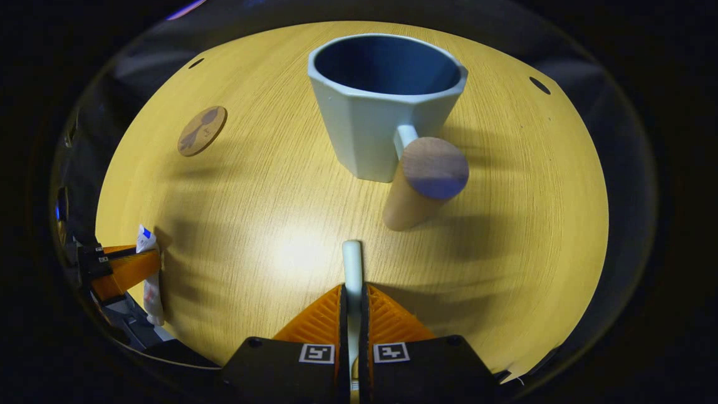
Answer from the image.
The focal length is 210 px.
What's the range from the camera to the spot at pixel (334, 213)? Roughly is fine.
0.16 meters
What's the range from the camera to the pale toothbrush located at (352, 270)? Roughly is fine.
0.14 meters
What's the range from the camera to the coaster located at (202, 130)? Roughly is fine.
0.18 meters
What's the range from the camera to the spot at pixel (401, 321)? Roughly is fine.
0.09 meters
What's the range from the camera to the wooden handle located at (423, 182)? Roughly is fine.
0.06 meters
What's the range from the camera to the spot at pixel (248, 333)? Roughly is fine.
0.13 meters
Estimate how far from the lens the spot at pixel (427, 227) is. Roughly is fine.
0.15 meters
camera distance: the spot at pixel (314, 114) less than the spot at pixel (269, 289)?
no
